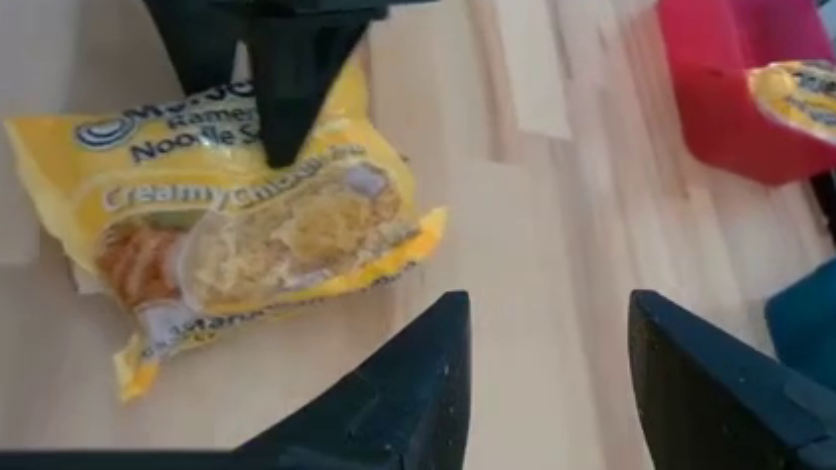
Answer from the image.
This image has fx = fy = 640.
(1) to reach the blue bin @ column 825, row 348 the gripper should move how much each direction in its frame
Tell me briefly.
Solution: The move is 19.1cm to the right, 16.5cm down and 24.1cm forward.
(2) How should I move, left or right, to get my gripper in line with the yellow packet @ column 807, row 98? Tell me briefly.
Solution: Right, I think.
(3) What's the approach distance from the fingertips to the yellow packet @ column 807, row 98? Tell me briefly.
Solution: 33.8cm more.
